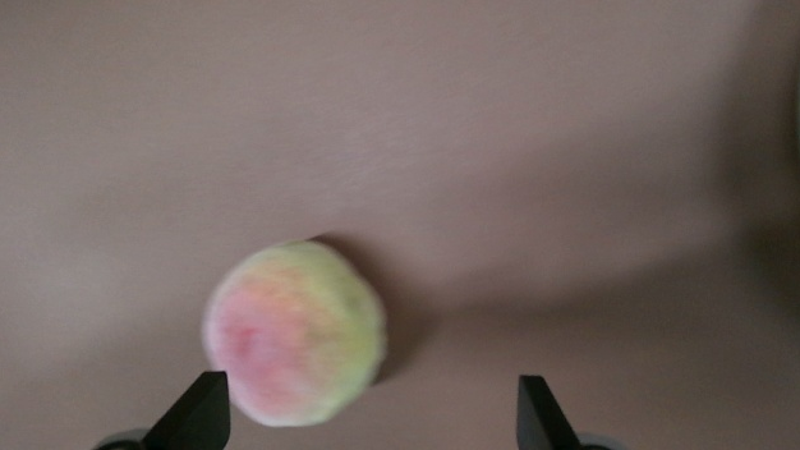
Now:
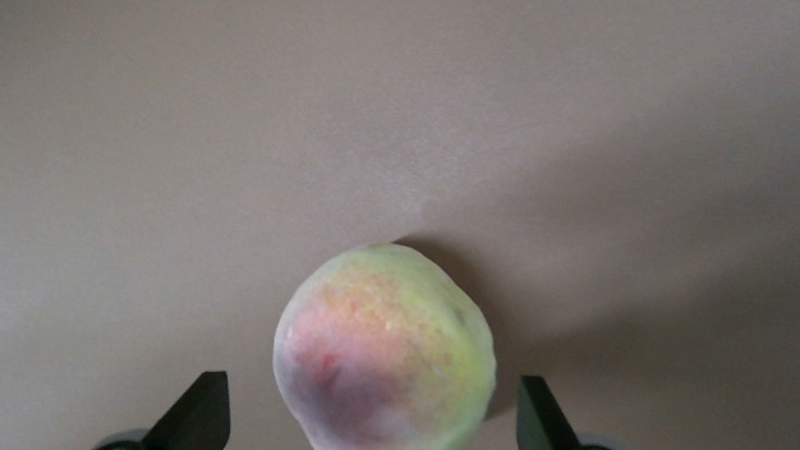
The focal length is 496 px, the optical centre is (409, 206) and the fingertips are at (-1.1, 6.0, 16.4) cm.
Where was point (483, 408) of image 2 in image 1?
[368, 373]
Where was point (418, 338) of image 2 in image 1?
[316, 319]
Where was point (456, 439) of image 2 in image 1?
[345, 395]
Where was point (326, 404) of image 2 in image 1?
[244, 366]
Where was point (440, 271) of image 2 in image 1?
[342, 266]
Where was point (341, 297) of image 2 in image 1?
[260, 285]
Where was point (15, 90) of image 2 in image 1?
out of view
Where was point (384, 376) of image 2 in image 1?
[289, 346]
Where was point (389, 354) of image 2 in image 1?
[293, 331]
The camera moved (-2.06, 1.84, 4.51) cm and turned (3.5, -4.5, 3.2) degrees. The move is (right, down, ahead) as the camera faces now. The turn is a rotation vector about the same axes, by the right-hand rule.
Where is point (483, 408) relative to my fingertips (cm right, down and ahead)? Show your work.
Same point in image 1: (368, 373)
Lens distortion: small
With the camera's turn undone = (368, 373) rotated by (-3.5, 4.5, -3.2) degrees = (417, 408)
Shift in x = 417 - 483 = -66 px
Pixels from centre = 417 - 409 = 8 px
Depth = (focal length · move right - pixels from centre · move ahead) / shift = (496 · (-2.06) - 8 · 4.51) / (-66) = (-1021.76 - 36.08) / (-66) = -1057.84 / (-66) = 16.0 cm
Right of the camera = (x - centre x) · depth / focal length = (483 - 409) · 16.0 / 496 = 2.4 cm
Down from the camera = (y - centre y) · depth / focal length = (408 - 206) · 16.0 / 496 = 6.5 cm
Offset = (right, down, depth) - fingertips = (2.4, 6.5, 16.0) - (-1.1, 6.0, 16.4) = (3.5, 0.5, -0.4) cm
If I closed now, would that point be between the fingertips? maybe
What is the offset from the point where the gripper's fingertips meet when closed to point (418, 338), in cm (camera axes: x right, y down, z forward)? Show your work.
Same point in image 1: (316, 319)
Lens distortion: small
With the camera's turn undone = (316, 319) rotated by (-3.5, 4.5, -3.2) degrees = (362, 354)
Shift in x = 362 - 418 = -56 px
Pixels from centre = 362 - 409 = -47 px
Depth = (focal length · move right - pixels from centre · move ahead) / shift = (496 · (-2.06) - (-47) · 4.51) / (-56) = (-1021.76 - (-211.97)) / (-56) = -809.79 / (-56) = 14.5 cm
Right of the camera = (x - centre x) · depth / focal length = (418 - 409) · 14.5 / 496 = 0.3 cm
Down from the camera = (y - centre y) · depth / focal length = (338 - 206) · 14.5 / 496 = 3.9 cm
Offset = (right, down, depth) - fingertips = (0.3, 3.9, 14.5) - (-1.1, 6.0, 16.4) = (1.4, -2.1, -1.9) cm
If I closed now, would that point be between the fingertips? no
